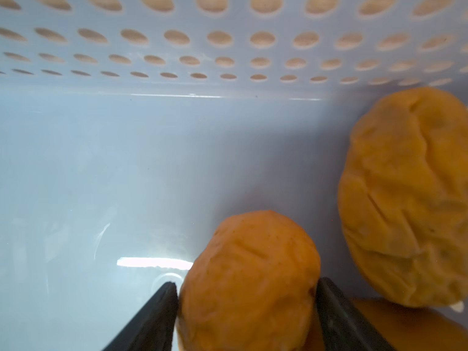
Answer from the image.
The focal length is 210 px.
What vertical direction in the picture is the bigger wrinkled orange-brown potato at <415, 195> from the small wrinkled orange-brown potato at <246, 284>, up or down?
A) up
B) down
A
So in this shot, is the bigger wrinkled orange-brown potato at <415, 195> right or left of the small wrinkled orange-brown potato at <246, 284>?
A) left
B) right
B
